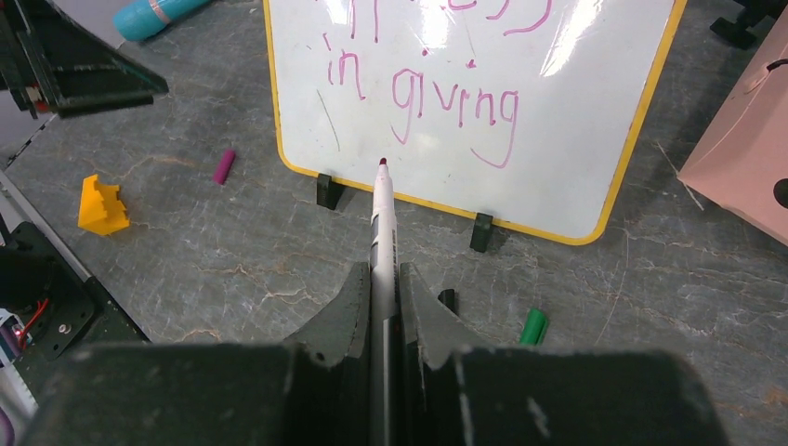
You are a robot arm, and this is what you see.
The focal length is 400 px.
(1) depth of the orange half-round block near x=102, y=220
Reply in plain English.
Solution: Along the camera's viewing axis, the orange half-round block near x=102, y=220 is 44.4 centimeters out.
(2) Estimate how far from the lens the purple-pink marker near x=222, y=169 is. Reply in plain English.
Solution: The distance from the camera to the purple-pink marker near x=222, y=169 is 44.5 centimeters.
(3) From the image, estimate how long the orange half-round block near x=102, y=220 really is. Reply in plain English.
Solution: The true length of the orange half-round block near x=102, y=220, not its pixel size, is 6.2 centimeters.
